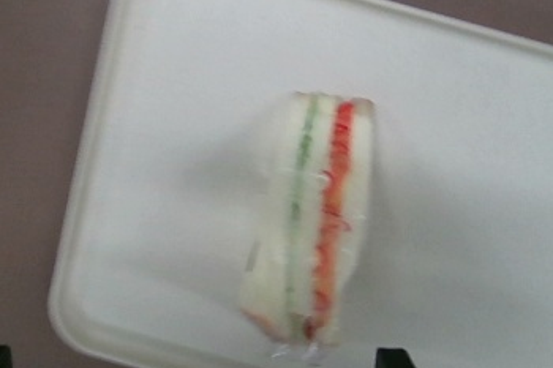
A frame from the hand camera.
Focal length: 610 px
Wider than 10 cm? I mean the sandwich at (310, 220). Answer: No.
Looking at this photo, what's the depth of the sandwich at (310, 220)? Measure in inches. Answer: 12.4 in.
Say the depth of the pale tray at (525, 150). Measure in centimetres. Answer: 36.0 cm.
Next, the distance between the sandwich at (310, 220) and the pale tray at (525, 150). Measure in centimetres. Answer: 14.4 cm.
